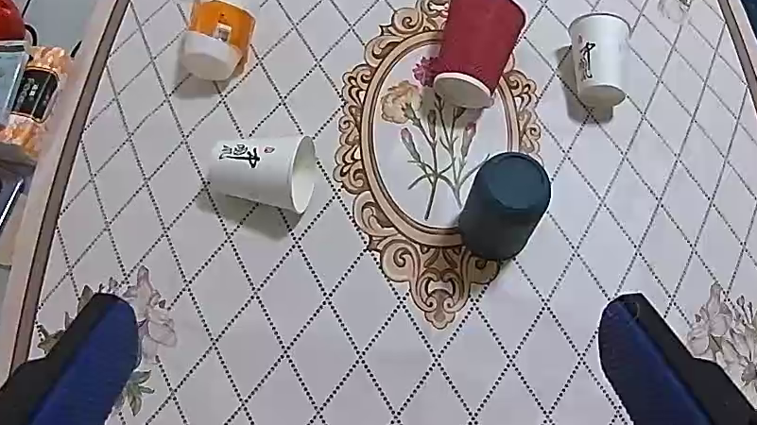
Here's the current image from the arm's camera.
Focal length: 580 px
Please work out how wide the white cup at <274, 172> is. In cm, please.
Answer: 5.9
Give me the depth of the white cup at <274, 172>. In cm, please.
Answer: 50.6
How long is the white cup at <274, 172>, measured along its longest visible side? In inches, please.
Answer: 4.2
